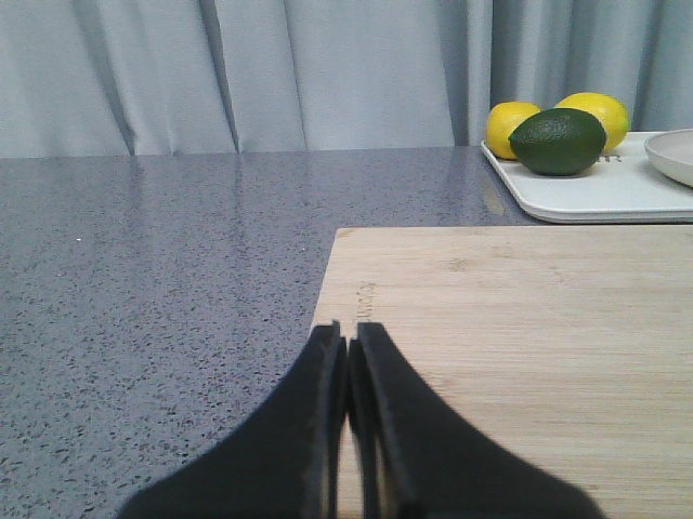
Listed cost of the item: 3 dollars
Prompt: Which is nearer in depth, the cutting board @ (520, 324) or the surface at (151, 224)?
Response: cutting board @ (520, 324)

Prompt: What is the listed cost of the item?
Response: The listed cost of the item is 3 dollars.

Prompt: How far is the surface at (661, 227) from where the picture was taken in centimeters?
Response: 36.3

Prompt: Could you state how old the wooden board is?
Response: The age of the wooden board cannot be determined from the photograph.

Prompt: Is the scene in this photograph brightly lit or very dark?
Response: The scene is brightly lit.

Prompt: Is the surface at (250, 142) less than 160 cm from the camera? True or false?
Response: True

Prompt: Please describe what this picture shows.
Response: The picture shows a dark gripper in front of a light wooden board on a speckled grey surface, with a dark green object, two yellow objects, a white tray and part of a pale round dish at the upper right, and a pale curtain behind.

